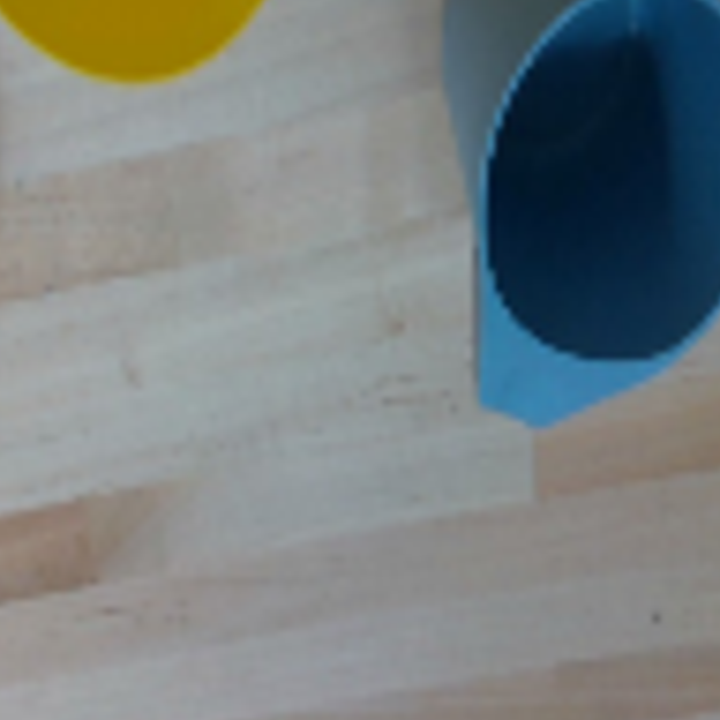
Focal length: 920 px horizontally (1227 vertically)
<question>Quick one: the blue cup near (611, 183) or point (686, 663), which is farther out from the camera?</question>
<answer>The farther one is point (686, 663).</answer>
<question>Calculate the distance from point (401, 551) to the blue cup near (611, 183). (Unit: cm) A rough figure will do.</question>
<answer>16 cm</answer>
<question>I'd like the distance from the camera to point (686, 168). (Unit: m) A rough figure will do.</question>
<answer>The camera is 0.30 m from point (686, 168).</answer>
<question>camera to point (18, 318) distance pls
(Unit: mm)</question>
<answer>Point (18, 318) sits about 372 mm away.</answer>
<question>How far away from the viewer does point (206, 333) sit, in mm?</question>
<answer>376 mm.</answer>
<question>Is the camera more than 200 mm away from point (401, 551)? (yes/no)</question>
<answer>yes</answer>
